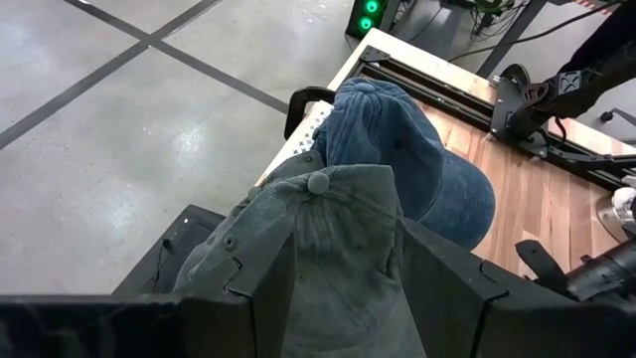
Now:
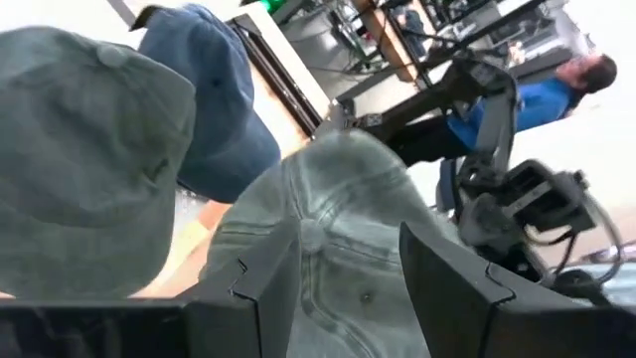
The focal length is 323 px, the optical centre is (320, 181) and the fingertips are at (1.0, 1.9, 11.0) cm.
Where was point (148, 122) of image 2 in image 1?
[365, 223]
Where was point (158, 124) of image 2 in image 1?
[375, 221]
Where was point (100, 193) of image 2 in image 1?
[354, 310]
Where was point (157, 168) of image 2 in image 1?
[387, 261]
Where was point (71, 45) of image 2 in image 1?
[287, 191]
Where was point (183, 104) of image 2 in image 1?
[389, 192]
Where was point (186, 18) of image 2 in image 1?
[355, 104]
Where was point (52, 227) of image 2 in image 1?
[328, 353]
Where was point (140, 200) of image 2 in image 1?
[388, 301]
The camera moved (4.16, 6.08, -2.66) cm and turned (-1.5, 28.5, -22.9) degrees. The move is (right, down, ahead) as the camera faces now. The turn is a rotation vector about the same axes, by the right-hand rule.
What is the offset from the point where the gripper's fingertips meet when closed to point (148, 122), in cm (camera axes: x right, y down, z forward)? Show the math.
In image 1: (365, 223)
Lens distortion: small
Corrected for the turn = (365, 223) rotated by (1.5, -28.5, 22.9) degrees = (183, 198)
Parallax in y = 198 − 122 = 76 px
Pixels from centre = 198 − 181 = 17 px
Depth = (focal length × move down − pixels from centre × move ahead) ÷ parallax = (323 × 6.08 − 17 × (-2.66)) ÷ 76 = (1963.84 − (-45.22)) ÷ 76 = 2009.06 ÷ 76 = 26.4 cm
Right of the camera = (x − centre x) × depth ÷ focal length = (148 − 320) × 26.4 ÷ 323 = -14.1 cm
Down from the camera = (y − centre y) × depth ÷ focal length = (122 − 181) × 26.4 ÷ 323 = -4.8 cm
From the fingertips = (right, down, depth) − fingertips = (-14.1, -4.8, 26.4) − (1.0, 1.9, 11.0) = (-15.1, -6.7, 15.4) cm
Would the fingertips close on that exact spot? no
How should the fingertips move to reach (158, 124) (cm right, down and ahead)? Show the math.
In image 1: (375, 221)
Lens distortion: small
Corrected for the turn = (375, 221) rotated by (1.5, -28.5, 22.9) degrees = (195, 200)
Parallax in y = 200 − 124 = 76 px
Pixels from centre = 200 − 181 = 19 px
Depth = (focal length × move down − pixels from centre × move ahead) ÷ parallax = (323 × 6.08 − 19 × (-2.66)) ÷ 76 = (1963.84 − (-50.54)) ÷ 76 = 2014.38 ÷ 76 = 26.5 cm
Right of the camera = (x − centre x) × depth ÷ focal length = (158 − 320) × 26.5 ÷ 323 = -13.3 cm
Down from the camera = (y − centre y) × depth ÷ focal length = (124 − 181) × 26.5 ÷ 323 = -4.7 cm
From the fingertips = (right, down, depth) − fingertips = (-13.3, -4.7, 26.5) − (1.0, 1.9, 11.0) = (-14.3, -6.6, 15.5) cm
Would the fingertips close on that exact spot? no
